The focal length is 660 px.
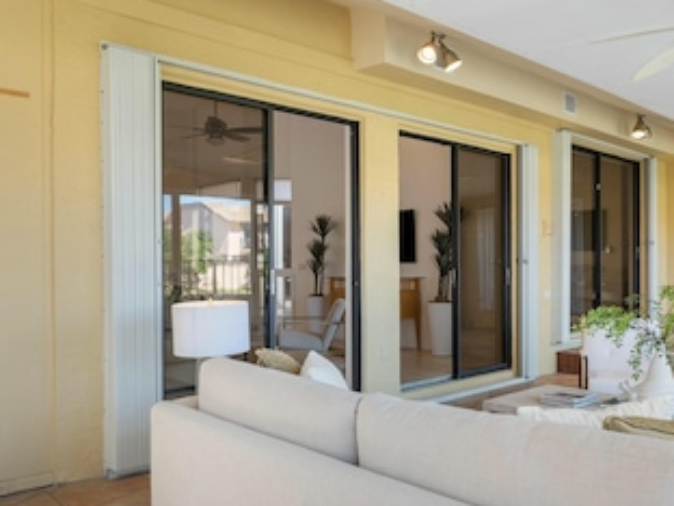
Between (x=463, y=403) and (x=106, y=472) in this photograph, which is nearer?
(x=106, y=472)

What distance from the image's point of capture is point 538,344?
7.17m

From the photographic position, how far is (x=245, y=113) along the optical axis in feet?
16.5

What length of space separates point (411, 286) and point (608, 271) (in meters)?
2.74

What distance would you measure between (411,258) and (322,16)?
4.19m

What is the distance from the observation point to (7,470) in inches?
153

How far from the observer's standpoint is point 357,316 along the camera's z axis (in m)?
5.71

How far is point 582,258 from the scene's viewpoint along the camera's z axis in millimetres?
8264

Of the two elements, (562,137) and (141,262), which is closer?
(141,262)

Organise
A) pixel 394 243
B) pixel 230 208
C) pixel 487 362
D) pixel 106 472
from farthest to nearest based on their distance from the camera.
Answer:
pixel 487 362
pixel 394 243
pixel 230 208
pixel 106 472

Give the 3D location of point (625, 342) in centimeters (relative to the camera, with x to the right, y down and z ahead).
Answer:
(220, 68, 481)

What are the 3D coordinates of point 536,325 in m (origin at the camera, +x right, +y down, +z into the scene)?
(2.23, 0.81, 7.13)

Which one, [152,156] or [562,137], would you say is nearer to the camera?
[152,156]

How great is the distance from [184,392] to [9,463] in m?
1.20

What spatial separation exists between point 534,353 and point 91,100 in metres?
5.08

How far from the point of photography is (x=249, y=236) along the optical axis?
5.05 meters

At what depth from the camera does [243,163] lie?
5.04 metres

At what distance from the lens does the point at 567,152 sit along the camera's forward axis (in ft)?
24.7

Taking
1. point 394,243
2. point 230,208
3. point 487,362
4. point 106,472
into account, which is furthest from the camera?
point 487,362

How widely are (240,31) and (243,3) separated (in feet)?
0.69

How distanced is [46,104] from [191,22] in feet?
3.70

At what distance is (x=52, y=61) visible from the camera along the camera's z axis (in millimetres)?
4085

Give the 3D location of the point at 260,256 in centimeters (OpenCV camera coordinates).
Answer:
(-56, 3, 512)
